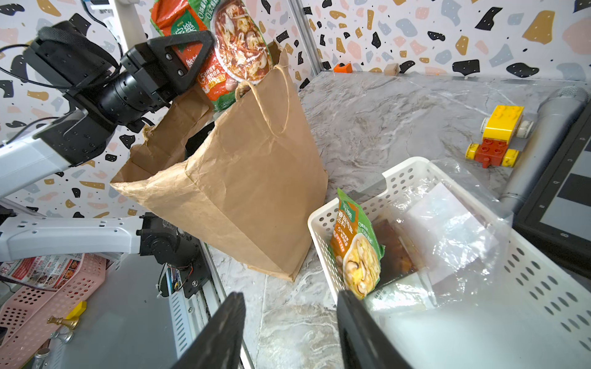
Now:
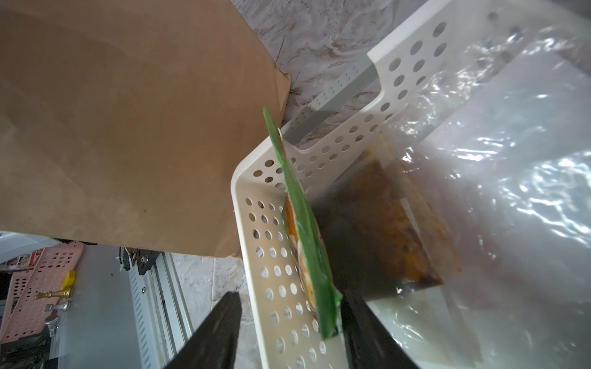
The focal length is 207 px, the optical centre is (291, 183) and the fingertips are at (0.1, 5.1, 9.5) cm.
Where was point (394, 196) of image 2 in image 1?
[395, 235]
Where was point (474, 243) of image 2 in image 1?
[429, 253]
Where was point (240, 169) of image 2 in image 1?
[315, 214]
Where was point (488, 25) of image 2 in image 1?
[427, 173]
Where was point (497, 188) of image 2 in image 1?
[434, 230]
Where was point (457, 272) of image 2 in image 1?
[424, 266]
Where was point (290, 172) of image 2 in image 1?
[359, 213]
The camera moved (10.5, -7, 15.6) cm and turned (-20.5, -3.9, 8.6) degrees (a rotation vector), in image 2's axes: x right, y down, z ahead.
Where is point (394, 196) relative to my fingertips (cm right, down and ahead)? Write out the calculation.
Match in image 1: (395, 235)
Lens distortion: small, but non-square pixels can throw off triangulation
Estimated depth ≈ 13.9 cm
Right of the camera = (x − centre x) × depth ÷ focal length = (394 − 291) × 13.9 ÷ 207 = 6.9 cm
Down from the camera = (y − centre y) × depth ÷ focal length = (196 − 183) × 13.9 ÷ 207 = 0.9 cm
Offset = (right, down, depth) − fingertips = (6.9, 0.9, 13.9) − (0.1, 5.1, 9.5) = (6.8, -4.2, 4.4) cm
Between the fingers? no
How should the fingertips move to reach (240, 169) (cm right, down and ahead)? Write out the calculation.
Match in image 1: (315, 214)
Lens distortion: small
Corrected for the turn = (315, 214) rotated by (20.5, 3.9, -8.6) degrees = (329, 134)
Disparity in x = 329 − 240 = 89 px
Pixels from centre = 329 − 291 = 38 px
Depth = (focal length × move right − pixels from centre × move ahead) ÷ disparity = (207 × 10.5 − 38 × 15.6) ÷ 89 = (2173.5 − 592.8) ÷ 89 = 1580.7 ÷ 89 = 17.8 cm
Right of the camera = (x − centre x) × depth ÷ focal length = (240 − 291) × 17.8 ÷ 207 = -4.4 cm
Down from the camera = (y − centre y) × depth ÷ focal length = (169 − 183) × 17.8 ÷ 207 = -1.2 cm
Offset = (right, down, depth) − fingertips = (-4.4, -1.2, 17.8) − (0.1, 5.1, 9.5) = (-4.5, -6.3, 8.3) cm
Between the fingers? no
